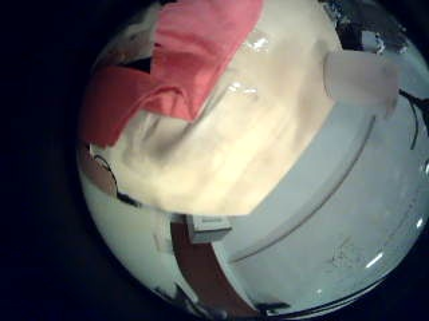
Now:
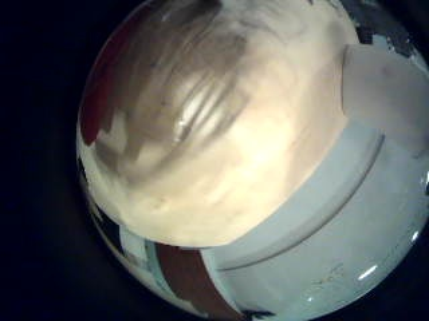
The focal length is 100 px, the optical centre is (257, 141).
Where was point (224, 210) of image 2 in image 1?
[259, 156]
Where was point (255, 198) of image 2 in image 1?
[277, 149]
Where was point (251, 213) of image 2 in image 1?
[273, 166]
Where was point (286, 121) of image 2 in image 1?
[293, 98]
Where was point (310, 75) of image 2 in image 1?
[303, 76]
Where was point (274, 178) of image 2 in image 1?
[287, 134]
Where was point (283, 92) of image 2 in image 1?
[291, 84]
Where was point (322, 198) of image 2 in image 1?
[323, 176]
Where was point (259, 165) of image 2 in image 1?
[281, 121]
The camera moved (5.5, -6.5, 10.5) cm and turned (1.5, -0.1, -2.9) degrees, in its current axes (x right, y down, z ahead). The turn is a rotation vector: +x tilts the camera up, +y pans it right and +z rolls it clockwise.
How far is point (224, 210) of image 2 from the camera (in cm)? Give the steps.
In image 1: (259, 156)
Lens distortion: too large to triangulate
Estimated depth: about 13.4 cm
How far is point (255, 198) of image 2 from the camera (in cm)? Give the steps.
In image 1: (277, 149)
Lens distortion: too large to triangulate
Estimated depth: about 15.3 cm
